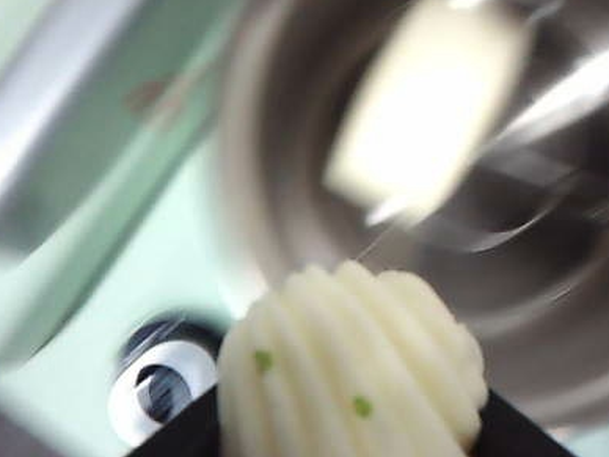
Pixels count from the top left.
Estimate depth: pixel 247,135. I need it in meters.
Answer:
~0.183 meters
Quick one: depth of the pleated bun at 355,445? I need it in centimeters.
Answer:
~10.0 centimeters
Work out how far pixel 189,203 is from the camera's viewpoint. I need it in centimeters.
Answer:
~26.8 centimeters
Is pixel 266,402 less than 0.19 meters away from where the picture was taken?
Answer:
Yes
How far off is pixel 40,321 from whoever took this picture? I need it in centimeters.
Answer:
~25.3 centimeters
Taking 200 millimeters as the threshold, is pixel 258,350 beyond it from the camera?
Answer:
No
